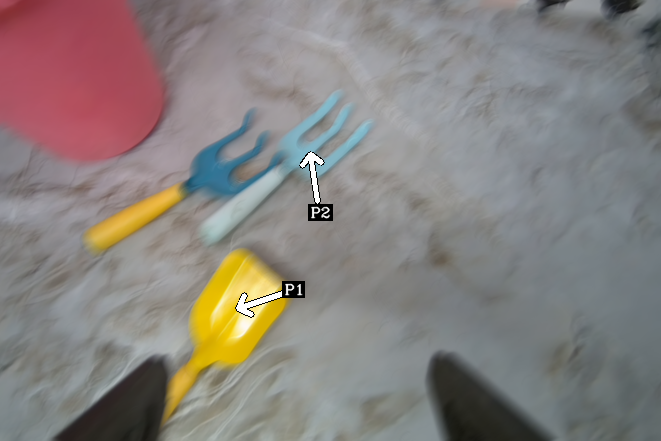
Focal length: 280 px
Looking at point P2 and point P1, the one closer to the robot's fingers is point P1.
